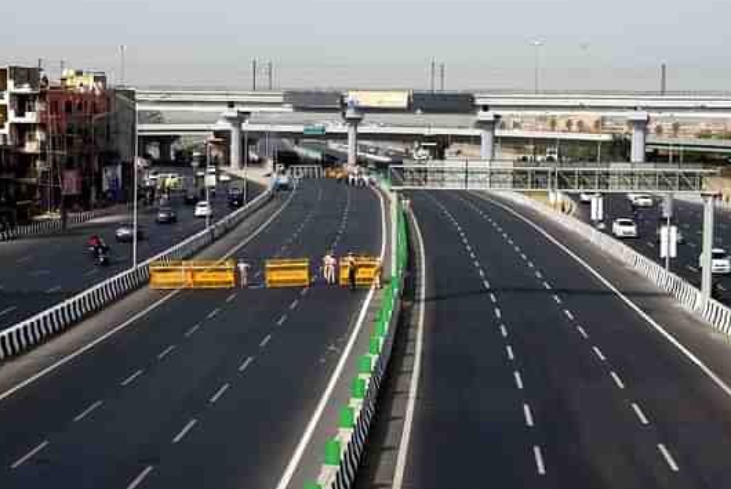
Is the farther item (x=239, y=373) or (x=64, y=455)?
(x=239, y=373)

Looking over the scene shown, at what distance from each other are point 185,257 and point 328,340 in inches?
1138

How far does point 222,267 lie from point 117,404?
89.3ft

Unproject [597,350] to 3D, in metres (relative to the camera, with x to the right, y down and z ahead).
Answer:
(6.84, 3.11, 39.57)

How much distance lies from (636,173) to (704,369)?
23180 millimetres

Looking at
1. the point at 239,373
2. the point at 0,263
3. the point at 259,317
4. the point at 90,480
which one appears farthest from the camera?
the point at 0,263

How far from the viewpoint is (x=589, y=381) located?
33780 millimetres

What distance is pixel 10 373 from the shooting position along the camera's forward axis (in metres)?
34.8

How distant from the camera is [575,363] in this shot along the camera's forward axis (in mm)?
36745

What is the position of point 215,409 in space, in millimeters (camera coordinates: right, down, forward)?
(-3252, 3582, 29406)

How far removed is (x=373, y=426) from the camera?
1099 inches

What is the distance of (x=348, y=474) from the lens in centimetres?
2224

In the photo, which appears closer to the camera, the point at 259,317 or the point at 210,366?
the point at 210,366

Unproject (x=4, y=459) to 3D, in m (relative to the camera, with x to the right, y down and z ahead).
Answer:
(-6.47, 3.85, 24.34)

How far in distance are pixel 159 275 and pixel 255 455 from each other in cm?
3299

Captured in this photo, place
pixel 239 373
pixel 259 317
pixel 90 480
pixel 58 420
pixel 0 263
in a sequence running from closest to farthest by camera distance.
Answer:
pixel 90 480
pixel 58 420
pixel 239 373
pixel 259 317
pixel 0 263

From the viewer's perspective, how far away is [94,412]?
29.1m

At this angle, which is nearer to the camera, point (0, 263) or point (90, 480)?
point (90, 480)

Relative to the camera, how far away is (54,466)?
23747 millimetres

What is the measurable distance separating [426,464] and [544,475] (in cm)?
217

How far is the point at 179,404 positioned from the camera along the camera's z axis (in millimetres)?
30047

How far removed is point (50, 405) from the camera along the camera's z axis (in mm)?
30009

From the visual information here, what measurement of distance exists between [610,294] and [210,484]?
34.8 meters
